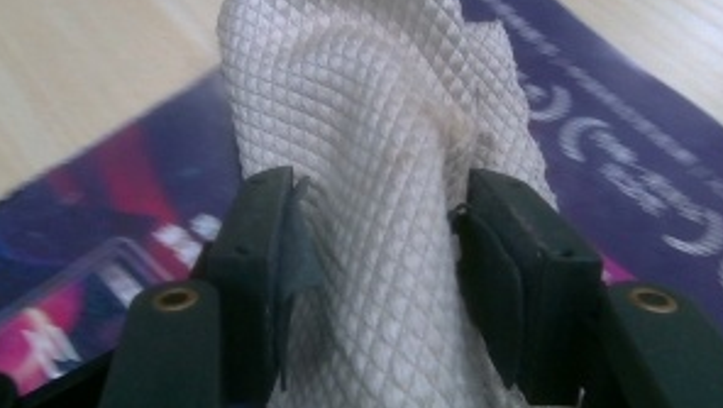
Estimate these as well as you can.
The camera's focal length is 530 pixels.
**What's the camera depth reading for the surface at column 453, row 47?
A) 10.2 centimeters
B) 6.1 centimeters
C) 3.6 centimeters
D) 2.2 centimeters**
A) 10.2 centimeters

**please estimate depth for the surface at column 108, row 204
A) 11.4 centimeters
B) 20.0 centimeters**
A) 11.4 centimeters

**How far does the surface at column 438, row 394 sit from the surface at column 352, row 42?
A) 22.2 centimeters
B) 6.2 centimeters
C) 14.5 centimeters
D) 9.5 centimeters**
B) 6.2 centimeters

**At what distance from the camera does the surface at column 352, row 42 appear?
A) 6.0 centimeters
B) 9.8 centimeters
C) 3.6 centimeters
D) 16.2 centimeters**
B) 9.8 centimeters

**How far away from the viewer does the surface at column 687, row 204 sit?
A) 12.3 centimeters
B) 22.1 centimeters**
A) 12.3 centimeters

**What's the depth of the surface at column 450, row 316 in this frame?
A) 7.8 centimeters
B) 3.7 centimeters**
A) 7.8 centimeters

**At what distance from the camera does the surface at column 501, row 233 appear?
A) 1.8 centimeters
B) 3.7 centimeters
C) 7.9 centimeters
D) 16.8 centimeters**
C) 7.9 centimeters

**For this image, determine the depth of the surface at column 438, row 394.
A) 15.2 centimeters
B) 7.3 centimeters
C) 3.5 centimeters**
B) 7.3 centimeters

